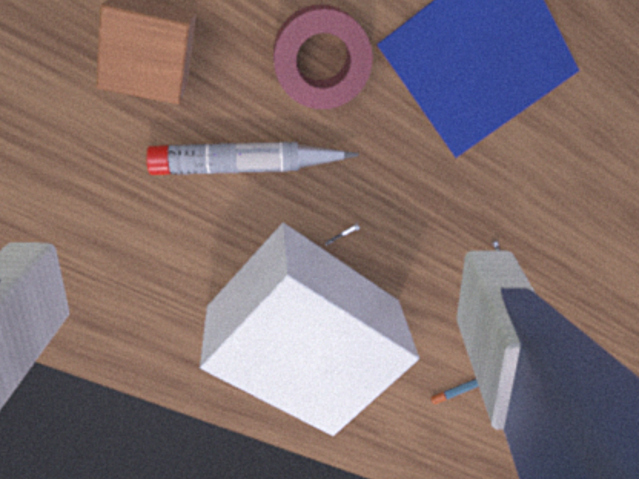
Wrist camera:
Q1. If you stretched a string from the box at (306, 333) straight to the bolt at (343, 234), how long would it be?
A) 79 millimeters
B) 188 millimeters
C) 290 millimeters
D) 122 millimeters
A1. A

Q2. How much is the distance from the cube at (145, 48) to the marker at (237, 157)?
A) 195 millimeters
B) 87 millimeters
C) 130 millimeters
D) 292 millimeters
A2. B

Q3. Is it the case that the tile at (481, 51) is closer to the camera than the bolt at (343, 234)?
A) Yes
B) No
A3. A

Q4. Is the camera closer to the marker at (237, 157) than to the cube at (145, 48)?
A) Yes
B) No
A4. B

Q5. distance camera the spot at (366, 473)
A) 549 millimeters
B) 270 millimeters
C) 133 millimeters
A5. A

Q6. Compute the depth of the spot at (274, 274) in camera coordinates.
A) 361 millimeters
B) 744 millimeters
A6. A

